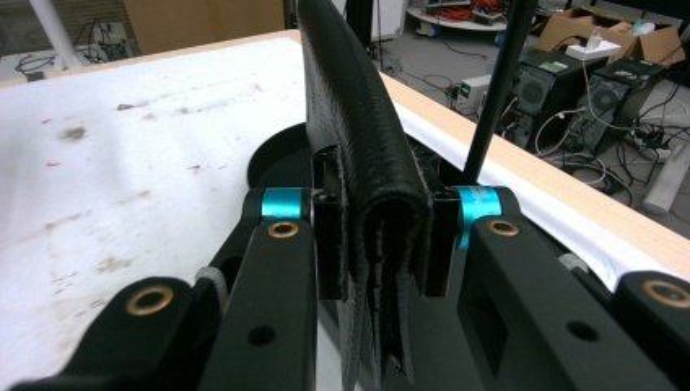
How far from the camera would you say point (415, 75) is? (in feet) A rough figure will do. 7
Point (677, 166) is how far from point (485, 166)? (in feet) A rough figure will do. 5
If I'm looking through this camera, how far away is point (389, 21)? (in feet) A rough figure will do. 7
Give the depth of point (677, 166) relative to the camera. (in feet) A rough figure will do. 4
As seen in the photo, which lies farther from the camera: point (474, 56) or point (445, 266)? point (474, 56)
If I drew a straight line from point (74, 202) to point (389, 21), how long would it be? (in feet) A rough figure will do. 7
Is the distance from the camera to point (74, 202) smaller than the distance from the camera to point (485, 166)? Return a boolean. true
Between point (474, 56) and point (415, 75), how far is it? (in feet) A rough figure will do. 2
